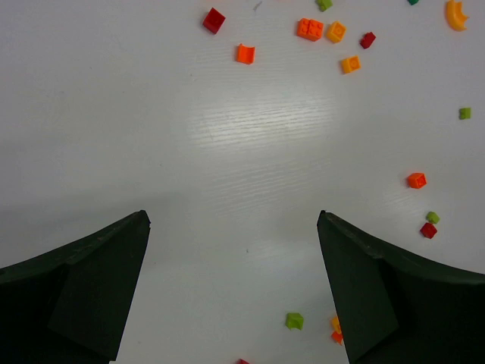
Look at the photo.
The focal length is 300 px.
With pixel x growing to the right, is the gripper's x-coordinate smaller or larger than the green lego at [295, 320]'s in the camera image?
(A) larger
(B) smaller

(B)

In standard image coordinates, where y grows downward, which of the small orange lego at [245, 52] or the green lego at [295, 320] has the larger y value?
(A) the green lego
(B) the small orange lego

(A)

